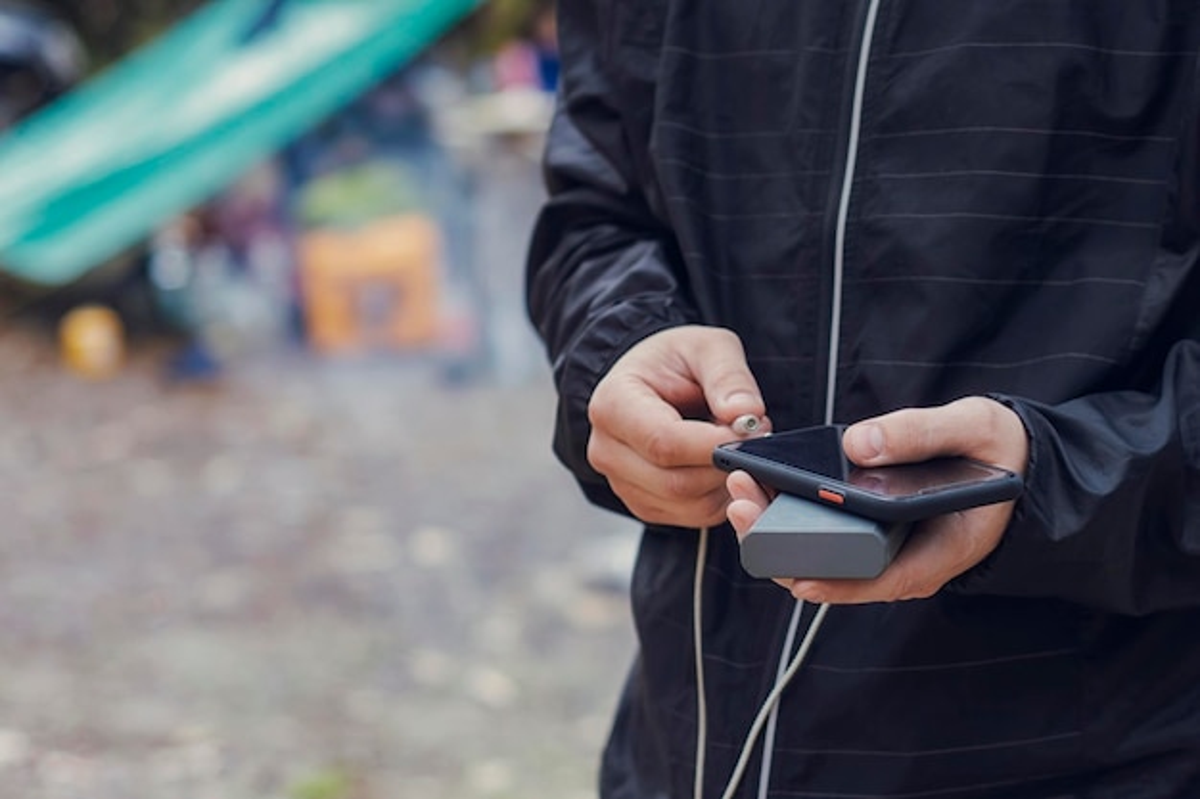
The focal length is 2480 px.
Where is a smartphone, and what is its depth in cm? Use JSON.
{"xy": [867, 487], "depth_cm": 113.9}
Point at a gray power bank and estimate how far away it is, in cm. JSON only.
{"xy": [819, 543], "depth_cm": 113.3}
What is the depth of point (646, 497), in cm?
130.1
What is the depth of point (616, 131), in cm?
143.8
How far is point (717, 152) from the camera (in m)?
1.359
